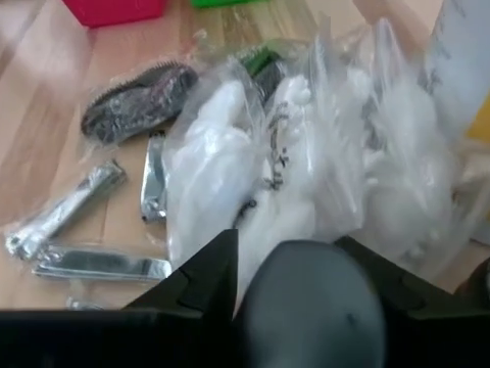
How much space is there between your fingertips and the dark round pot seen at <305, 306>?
4.7 cm
